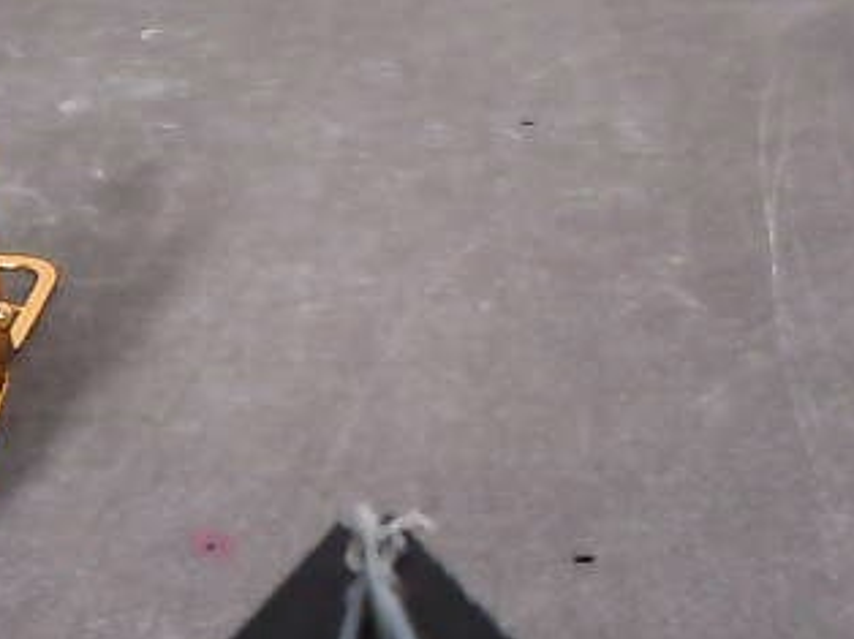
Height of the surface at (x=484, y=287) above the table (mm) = 0
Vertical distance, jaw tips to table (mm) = 115
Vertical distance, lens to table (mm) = 212
